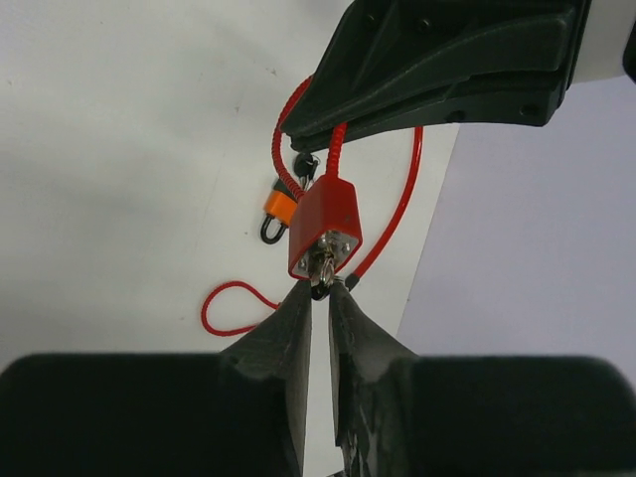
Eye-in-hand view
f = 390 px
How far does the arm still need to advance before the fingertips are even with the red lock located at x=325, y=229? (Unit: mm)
10 mm.
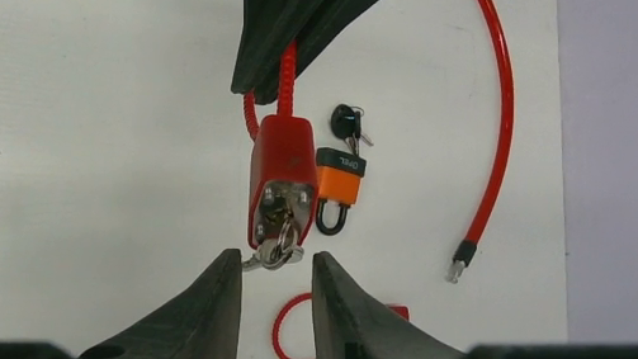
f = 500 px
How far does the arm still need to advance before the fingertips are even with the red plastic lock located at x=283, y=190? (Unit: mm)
11 mm.
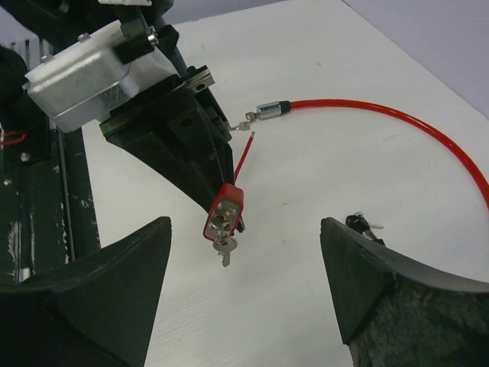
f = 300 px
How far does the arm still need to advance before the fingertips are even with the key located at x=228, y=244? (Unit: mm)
15 mm.
